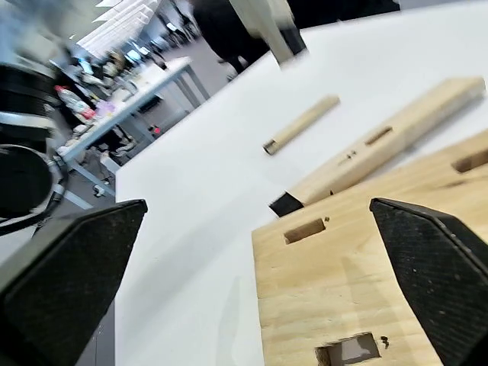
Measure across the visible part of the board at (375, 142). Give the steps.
Real size ~ 3.5 cm
Edge pixels: (369, 132), (388, 160)
Apparent size = sqrt((388 - 369)**2 + (160 - 132)**2) = 34 px
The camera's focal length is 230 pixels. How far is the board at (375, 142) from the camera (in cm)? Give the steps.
Depth = focal length * real size / apparent size = 230 * 3.5 / 34 = 23.7 cm
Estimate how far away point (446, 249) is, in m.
0.061
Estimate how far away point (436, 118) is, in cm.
22.5
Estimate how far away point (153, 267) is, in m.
0.310
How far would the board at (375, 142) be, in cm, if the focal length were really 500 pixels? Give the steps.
Depth = focal length * real size / apparent size = 500 * 3.5 / 34 = 51.5 cm
